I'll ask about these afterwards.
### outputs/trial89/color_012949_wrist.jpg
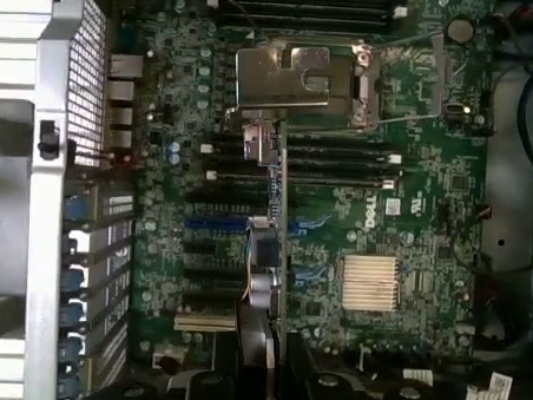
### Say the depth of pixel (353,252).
385 millimeters.

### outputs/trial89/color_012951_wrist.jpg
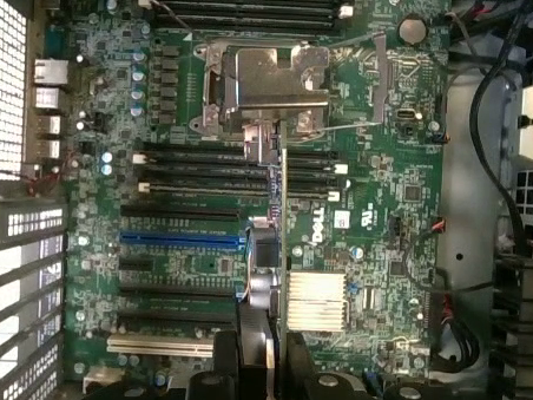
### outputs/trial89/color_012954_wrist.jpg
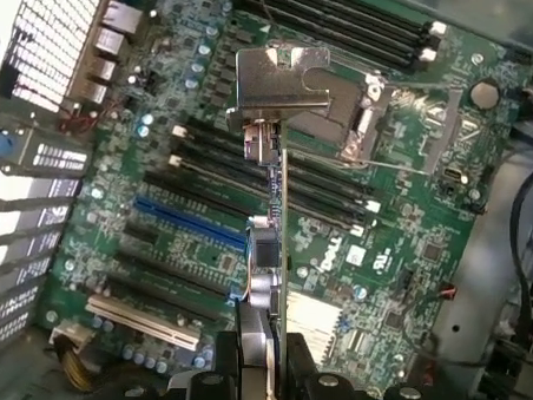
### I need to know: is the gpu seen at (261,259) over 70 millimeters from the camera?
Yes.

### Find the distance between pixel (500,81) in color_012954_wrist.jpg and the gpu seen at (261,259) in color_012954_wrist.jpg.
293 millimeters.

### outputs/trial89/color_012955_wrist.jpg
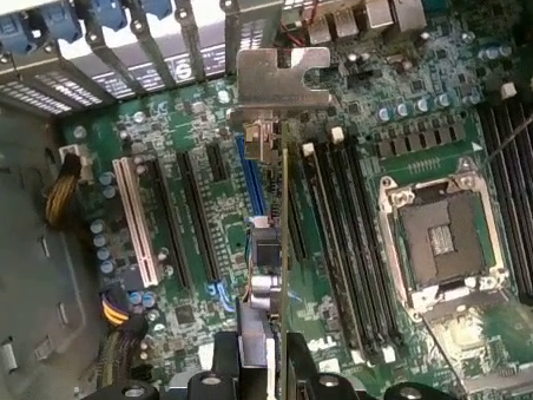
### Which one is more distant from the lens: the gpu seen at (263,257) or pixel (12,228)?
Pixel (12,228).

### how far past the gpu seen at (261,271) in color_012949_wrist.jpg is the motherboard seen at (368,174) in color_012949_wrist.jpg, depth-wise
230 millimeters.

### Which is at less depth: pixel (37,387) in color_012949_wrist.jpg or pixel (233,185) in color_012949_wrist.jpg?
Pixel (37,387) in color_012949_wrist.jpg.

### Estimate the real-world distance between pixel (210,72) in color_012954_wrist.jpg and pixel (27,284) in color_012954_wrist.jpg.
199 millimeters.

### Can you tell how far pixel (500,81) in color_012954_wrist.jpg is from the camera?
357 millimeters.

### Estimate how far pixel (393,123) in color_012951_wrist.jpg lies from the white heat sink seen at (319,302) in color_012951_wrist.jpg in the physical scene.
146 millimeters.

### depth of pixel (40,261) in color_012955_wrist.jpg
239 millimeters.

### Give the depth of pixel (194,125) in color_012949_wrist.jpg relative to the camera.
373 millimeters.

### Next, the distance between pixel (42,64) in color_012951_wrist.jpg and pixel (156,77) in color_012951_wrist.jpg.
81 millimeters.

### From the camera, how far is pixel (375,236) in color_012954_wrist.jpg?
352 millimeters.

